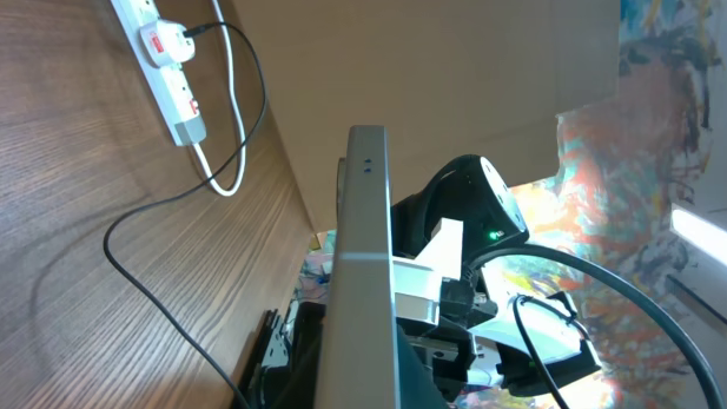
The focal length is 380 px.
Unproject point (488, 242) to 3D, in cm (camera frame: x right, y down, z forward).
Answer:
(7.8, 2.4, 23.9)

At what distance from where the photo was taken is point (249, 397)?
1.740 ft

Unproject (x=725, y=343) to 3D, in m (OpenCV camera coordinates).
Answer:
(2.421, 0.930, 2.506)

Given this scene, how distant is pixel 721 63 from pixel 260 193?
9.325ft

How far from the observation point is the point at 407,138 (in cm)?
90.9

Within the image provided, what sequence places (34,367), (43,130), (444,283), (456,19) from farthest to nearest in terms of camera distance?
(456,19) → (43,130) → (34,367) → (444,283)

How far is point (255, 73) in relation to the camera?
0.850m

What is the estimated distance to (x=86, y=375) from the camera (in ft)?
1.044

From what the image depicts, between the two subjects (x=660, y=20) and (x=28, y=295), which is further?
(x=660, y=20)

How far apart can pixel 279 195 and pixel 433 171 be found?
37.3cm

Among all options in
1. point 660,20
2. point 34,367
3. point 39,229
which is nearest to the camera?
point 34,367

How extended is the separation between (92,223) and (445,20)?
73.7cm

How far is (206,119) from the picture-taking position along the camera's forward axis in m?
0.601

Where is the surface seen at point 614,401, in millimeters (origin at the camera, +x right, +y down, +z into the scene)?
(2361, 1850, 3515)

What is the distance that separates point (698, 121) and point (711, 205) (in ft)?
2.071

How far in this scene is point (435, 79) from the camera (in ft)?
2.788

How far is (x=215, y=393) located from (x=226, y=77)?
52.7cm

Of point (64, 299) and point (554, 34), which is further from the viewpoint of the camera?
point (554, 34)

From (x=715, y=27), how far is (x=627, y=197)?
1089 millimetres

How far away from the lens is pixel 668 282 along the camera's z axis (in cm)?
291.9

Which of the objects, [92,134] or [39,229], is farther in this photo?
[92,134]

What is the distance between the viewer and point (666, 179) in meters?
2.562

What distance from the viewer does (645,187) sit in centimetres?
261.1
